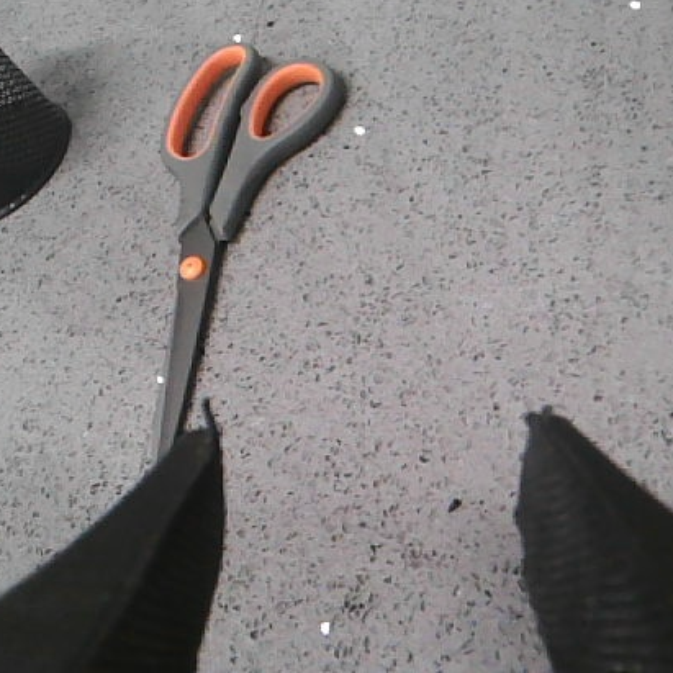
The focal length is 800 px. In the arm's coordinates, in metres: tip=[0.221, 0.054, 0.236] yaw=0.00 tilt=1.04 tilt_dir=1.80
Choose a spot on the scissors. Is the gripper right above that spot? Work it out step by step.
Scissors: at (223, 174)
Where the gripper would land: (552, 644)
Gap right in the picture: about -0.105 m
Gap up in the picture: about 0.187 m
Picture right, in the arm's axes = (cos(yaw), sin(yaw)) = (cos(0.00), sin(0.00)) = (1.000, 0.000)
Picture up, in the arm's axes = (-sin(yaw), cos(yaw)) = (0.000, 1.000)
Move = gap right * picture right + gap up * picture up = -0.105 * (1.000, 0.000) + 0.187 * (0.000, 1.000) = (-0.105, 0.187) m
Target = tip + move = (0.221, 0.054) + (-0.105, 0.187) = (0.116, 0.241) m
Distance to move = sqrt((-0.105)^2 + 0.187^2) = 0.214 m
Lined up (within 0.02 m)? 0.214 >= 0.02, so no
